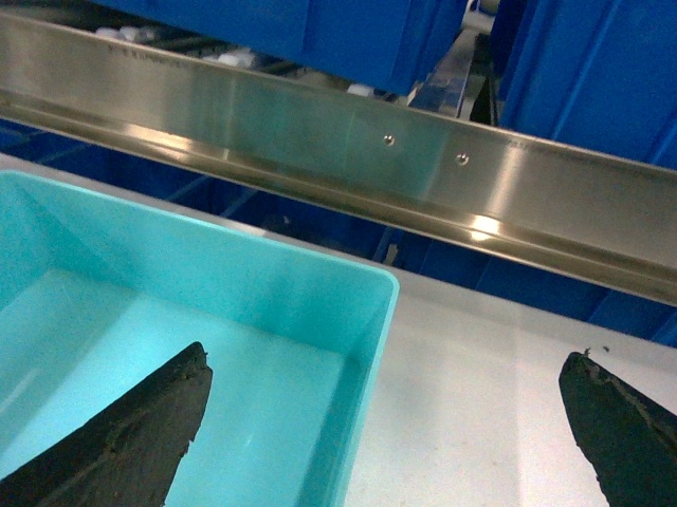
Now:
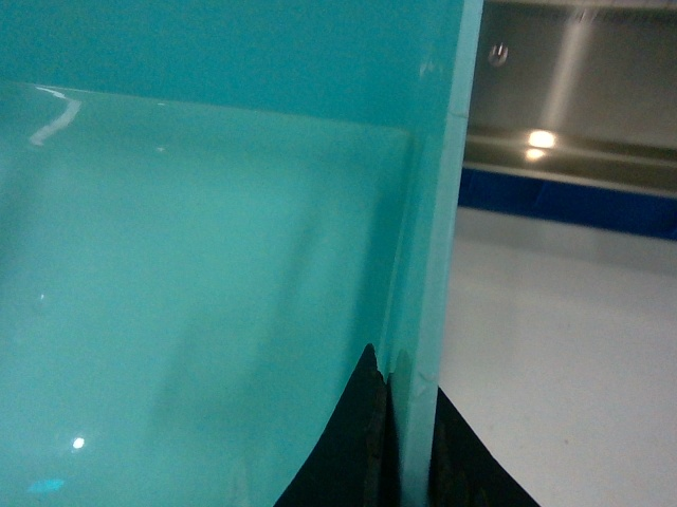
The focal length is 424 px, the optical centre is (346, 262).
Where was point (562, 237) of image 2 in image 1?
[495, 308]
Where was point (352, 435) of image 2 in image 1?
on the gripper
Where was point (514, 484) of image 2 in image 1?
on the gripper
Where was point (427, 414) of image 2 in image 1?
on the gripper
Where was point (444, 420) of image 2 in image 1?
on the gripper
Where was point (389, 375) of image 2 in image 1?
on the gripper
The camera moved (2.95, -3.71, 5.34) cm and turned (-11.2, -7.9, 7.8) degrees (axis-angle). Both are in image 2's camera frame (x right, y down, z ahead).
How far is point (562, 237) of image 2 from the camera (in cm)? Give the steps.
In image 1: (495, 308)
Lens distortion: small
Corrected for the turn = (495, 308) rotated by (11.2, 7.9, -7.8) degrees = (564, 199)
Parallax in y = 199 − 237 = -38 px
Pixels from centre = 199 − 262 = -63 px
Depth = (focal length × move down − pixels from centre × move ahead) ÷ parallax = (424 × (-3.71) − (-63) × 5.34) ÷ (-38) = (-1573.04 − (-336.42)) ÷ (-38) = -1236.62 ÷ (-38) = 32.5 cm
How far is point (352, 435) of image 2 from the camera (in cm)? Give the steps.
In image 1: it moves with the camera, so can't triangulate
Depth by eye ≈ 7.0 cm
